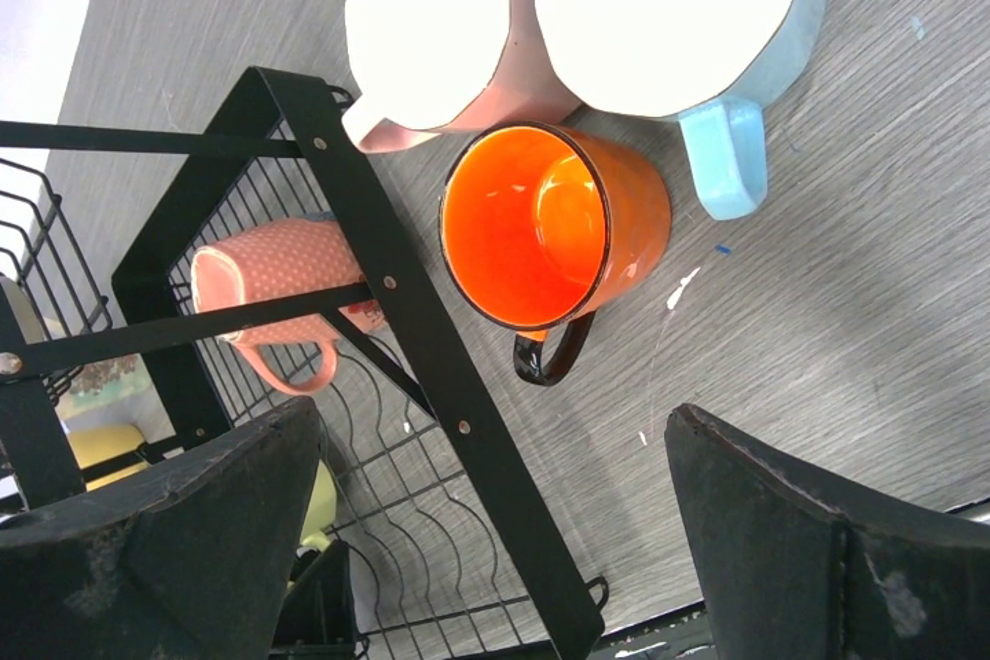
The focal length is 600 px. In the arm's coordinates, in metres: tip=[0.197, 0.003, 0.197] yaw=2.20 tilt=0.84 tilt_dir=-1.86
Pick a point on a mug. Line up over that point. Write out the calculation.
Mug: at (447, 55)
Going straight down, the gripper lands at: (704, 298)
Gap right in the image ~ -0.071 m
Gap up in the image ~ 0.103 m
Image right, in the arm's axes = (cos(yaw), sin(yaw)) = (cos(2.20), sin(2.20)) = (-0.589, 0.808)
Image up, in the arm's axes = (-sin(yaw), cos(yaw)) = (-0.808, -0.589)
Move = gap right * image right + gap up * image up = -0.071 * (-0.589, 0.808) + 0.103 * (-0.808, -0.589) = (-0.041, -0.118) m
New position = tip + move = (0.197, 0.003) + (-0.041, -0.118) = (0.156, -0.115) m
Distance to move = sqrt((-0.041)**2 + (-0.118)**2) = 0.125 m
Lined up to begin with (within 0.02 m)? 0.125 >= 0.02, so no
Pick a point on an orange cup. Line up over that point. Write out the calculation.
Orange cup: at (556, 212)
Going straight down, the gripper lands at: (704, 298)
Gap right in the image ~ -0.082 m
Gap up in the image ~ 0.042 m
Image right, in the arm's axes = (cos(yaw), sin(yaw)) = (cos(2.20), sin(2.20)) = (-0.589, 0.808)
Image up, in the arm's axes = (-sin(yaw), cos(yaw)) = (-0.808, -0.589)
Move = gap right * image right + gap up * image up = -0.082 * (-0.589, 0.808) + 0.042 * (-0.808, -0.589) = (0.014, -0.091) m
New position = tip + move = (0.197, 0.003) + (0.014, -0.091) = (0.211, -0.088) m
Distance to move = sqrt(0.014**2 + (-0.091)**2) = 0.092 m
Lined up to begin with (within 0.02 m)? 0.092 >= 0.02, so no
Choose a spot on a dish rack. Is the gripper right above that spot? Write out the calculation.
Dish rack: at (472, 587)
Going straight down, the gripper lands at: (704, 298)
Gap right in the image ~ -0.141 m
Gap up in the image ~ -0.219 m
Image right, in the arm's axes = (cos(yaw), sin(yaw)) = (cos(2.20), sin(2.20)) = (-0.589, 0.808)
Image up, in the arm's axes = (-sin(yaw), cos(yaw)) = (-0.808, -0.589)
Move = gap right * image right + gap up * image up = -0.141 * (-0.589, 0.808) + (-0.219) * (-0.808, -0.589) = (0.260, 0.015) m
New position = tip + move = (0.197, 0.003) + (0.260, 0.015) = (0.457, 0.018) m
Distance to move = sqrt(0.260**2 + 0.015**2) = 0.260 m
Lined up (within 0.02 m)? 0.260 >= 0.02, so no
